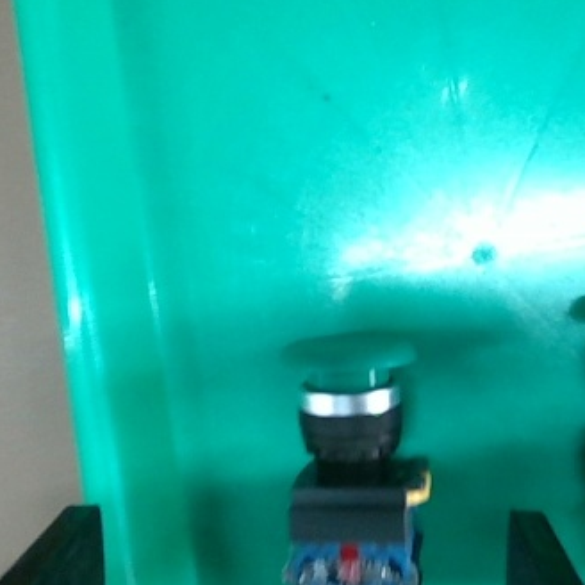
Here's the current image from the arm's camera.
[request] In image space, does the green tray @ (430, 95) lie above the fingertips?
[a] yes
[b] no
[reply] a
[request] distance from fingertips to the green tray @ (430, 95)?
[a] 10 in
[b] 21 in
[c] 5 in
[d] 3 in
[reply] c
